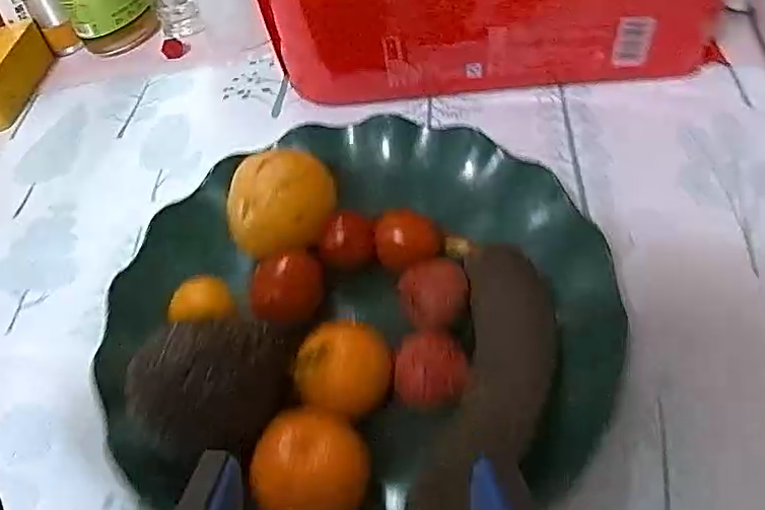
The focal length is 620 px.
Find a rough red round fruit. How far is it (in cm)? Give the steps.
Location: (429, 369)
Endpoints: (431, 331), (431, 409)
Apparent size = 409 - 331 = 78 px
True size ≈ 3.1 cm
Depth = focal length * true size / apparent size = 620 * 3.1 / 78 = 24.6 cm
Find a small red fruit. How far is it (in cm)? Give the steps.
Location: (288, 282)
Endpoints: (251, 286), (323, 286)
Apparent size = 323 - 251 = 72 px
True size ≈ 3.2 cm
Depth = focal length * true size / apparent size = 620 * 3.2 / 72 = 27.6 cm
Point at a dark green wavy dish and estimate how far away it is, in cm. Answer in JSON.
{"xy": [457, 176], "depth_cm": 30.8}
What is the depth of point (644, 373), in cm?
25.5
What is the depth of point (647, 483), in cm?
23.0
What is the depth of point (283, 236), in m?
0.285
